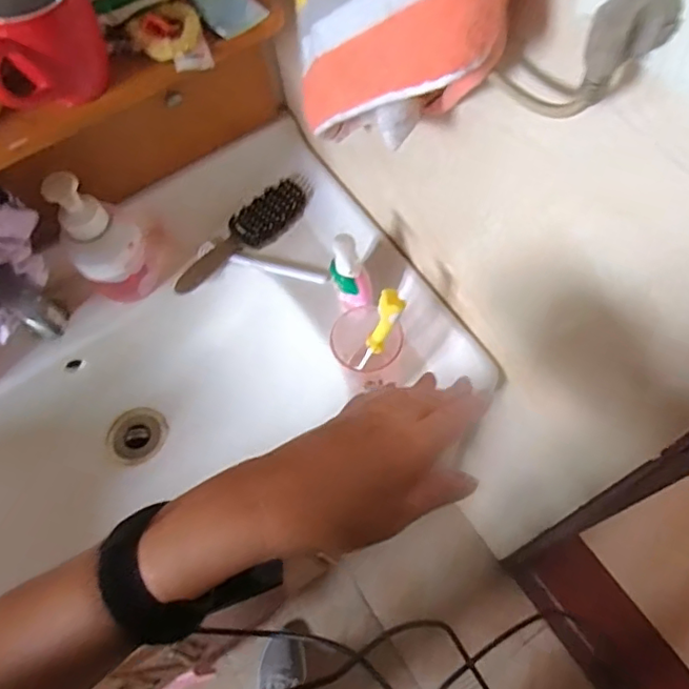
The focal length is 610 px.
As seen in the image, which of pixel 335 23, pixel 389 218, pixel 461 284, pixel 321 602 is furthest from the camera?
pixel 321 602

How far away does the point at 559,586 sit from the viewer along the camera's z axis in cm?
132.5

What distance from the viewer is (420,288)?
730 mm

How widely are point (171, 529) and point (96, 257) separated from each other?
1.631 feet

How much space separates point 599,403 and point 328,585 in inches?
38.69

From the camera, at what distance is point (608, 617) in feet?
4.201

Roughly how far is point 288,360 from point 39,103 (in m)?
0.411

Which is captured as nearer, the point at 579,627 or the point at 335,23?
the point at 335,23

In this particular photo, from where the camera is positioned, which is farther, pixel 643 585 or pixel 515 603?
pixel 643 585

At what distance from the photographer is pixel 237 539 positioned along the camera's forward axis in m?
0.296

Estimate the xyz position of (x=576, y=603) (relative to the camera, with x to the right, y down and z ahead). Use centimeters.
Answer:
(50.8, 56.0, 130.7)

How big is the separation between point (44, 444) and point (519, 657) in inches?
37.70

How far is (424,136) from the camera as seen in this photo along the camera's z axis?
20.85 inches

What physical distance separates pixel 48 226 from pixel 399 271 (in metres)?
0.408

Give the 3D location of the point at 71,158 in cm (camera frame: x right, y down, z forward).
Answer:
(-29.2, -20.1, 67.0)

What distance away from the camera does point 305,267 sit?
80.3 cm

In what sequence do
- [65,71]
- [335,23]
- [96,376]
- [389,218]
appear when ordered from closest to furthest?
[335,23] < [65,71] < [389,218] < [96,376]

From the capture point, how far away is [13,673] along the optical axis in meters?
0.302

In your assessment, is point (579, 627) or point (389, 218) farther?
point (579, 627)

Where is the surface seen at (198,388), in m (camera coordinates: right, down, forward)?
(-0.196, 0.059, 0.846)

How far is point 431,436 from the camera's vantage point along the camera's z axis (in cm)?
33.5

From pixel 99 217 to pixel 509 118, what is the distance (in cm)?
47.5

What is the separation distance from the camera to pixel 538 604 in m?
1.328
